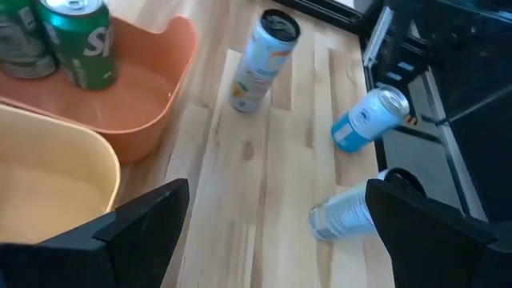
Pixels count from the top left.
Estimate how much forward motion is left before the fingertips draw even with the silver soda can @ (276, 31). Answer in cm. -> 24.1 centimeters ahead.
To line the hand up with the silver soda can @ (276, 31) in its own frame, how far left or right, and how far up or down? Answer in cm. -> Move 1.1 centimeters to the right and 7.9 centimeters up.
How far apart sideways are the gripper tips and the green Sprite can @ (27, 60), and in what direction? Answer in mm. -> Approximately 282 millimeters to the left.
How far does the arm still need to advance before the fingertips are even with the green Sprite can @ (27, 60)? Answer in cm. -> Something like 22.1 centimeters.
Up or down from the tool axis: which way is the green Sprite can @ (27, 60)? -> You'd move up.
